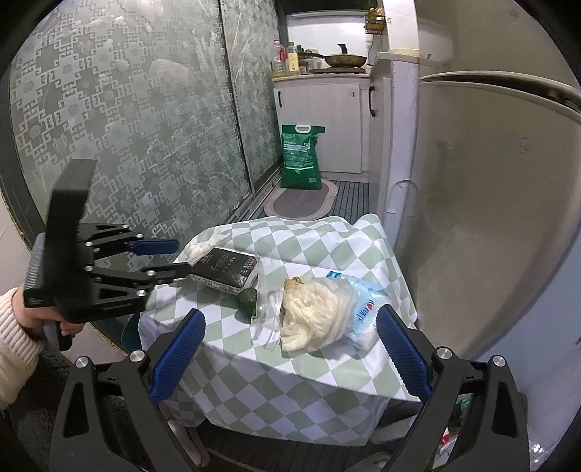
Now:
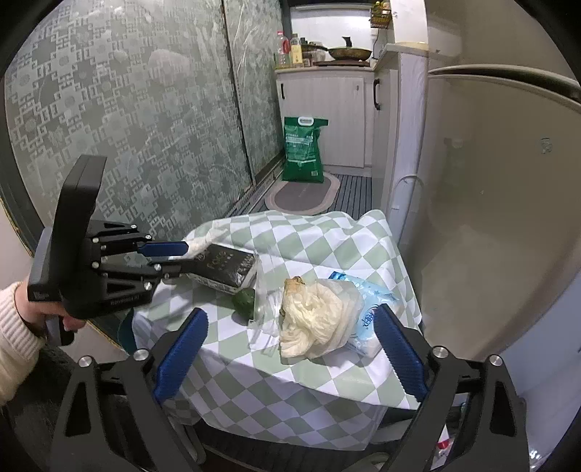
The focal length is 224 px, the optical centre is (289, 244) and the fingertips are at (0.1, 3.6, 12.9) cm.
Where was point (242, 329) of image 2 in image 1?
[245, 327]
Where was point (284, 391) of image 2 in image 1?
[286, 384]
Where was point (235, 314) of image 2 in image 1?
[238, 313]
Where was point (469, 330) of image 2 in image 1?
[461, 323]
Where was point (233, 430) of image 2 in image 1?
[236, 427]
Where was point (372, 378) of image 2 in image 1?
[368, 369]
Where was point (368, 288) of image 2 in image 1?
[362, 285]
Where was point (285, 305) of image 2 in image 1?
[285, 302]
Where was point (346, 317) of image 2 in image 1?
[342, 311]
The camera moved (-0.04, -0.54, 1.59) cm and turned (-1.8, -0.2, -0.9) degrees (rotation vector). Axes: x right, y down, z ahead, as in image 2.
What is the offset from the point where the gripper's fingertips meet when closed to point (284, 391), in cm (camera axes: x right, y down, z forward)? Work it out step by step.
Match in image 1: (286, 384)
Lens distortion: too large to triangulate
Depth ≈ 15.7 cm
Right of the camera ≈ -0.4 cm
Down from the camera ≈ 12.3 cm
From the fingertips = (right, down, depth) - fingertips = (-0.4, 12.3, 15.7) - (0.1, 3.6, 12.9) = (-0.5, 8.7, 2.8) cm
Would the fingertips close on that exact spot? no
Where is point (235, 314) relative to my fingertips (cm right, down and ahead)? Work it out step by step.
Match in image 1: (238, 313)
Lens distortion: small
Corrected for the turn = (238, 313) rotated by (1.8, 0.2, 0.9) degrees = (238, 305)
Shift in y = 305 - 314 = -9 px, too small to triangulate
Depth ≈ 22.1 cm
Right of the camera ≈ -5.7 cm
Down from the camera ≈ 7.3 cm
From the fingertips = (right, down, depth) - fingertips = (-5.7, 7.3, 22.1) - (0.1, 3.6, 12.9) = (-5.8, 3.7, 9.2) cm
Would the fingertips close on that exact spot? no
